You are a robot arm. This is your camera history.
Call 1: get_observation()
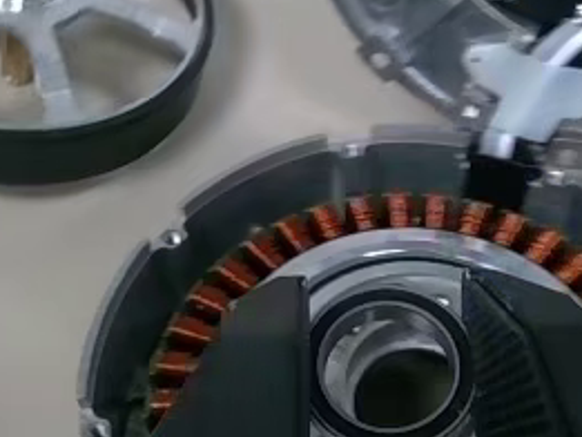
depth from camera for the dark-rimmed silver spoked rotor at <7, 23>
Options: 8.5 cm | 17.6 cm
17.6 cm
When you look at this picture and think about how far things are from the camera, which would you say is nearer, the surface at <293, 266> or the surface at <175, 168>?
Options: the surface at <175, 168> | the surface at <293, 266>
the surface at <293, 266>
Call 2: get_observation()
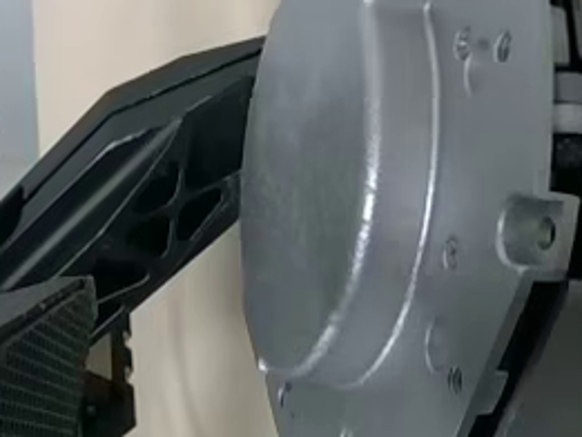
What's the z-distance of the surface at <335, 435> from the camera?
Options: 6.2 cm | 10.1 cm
10.1 cm
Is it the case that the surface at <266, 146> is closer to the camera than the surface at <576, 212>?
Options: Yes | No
No
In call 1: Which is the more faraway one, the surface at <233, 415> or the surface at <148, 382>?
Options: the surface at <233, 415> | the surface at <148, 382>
the surface at <148, 382>
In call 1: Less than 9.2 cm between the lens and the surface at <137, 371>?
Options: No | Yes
No
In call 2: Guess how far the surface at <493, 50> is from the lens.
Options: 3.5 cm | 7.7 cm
7.7 cm
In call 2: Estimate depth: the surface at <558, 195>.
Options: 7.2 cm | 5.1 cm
7.2 cm
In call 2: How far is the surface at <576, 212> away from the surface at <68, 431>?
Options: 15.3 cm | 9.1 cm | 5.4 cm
5.4 cm
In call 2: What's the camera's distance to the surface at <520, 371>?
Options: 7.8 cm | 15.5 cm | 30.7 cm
7.8 cm
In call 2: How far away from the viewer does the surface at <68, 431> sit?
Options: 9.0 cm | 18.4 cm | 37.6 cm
9.0 cm
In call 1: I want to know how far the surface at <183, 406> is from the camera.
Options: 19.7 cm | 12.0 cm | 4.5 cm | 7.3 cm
7.3 cm
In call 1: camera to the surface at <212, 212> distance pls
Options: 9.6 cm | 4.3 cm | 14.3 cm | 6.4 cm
14.3 cm
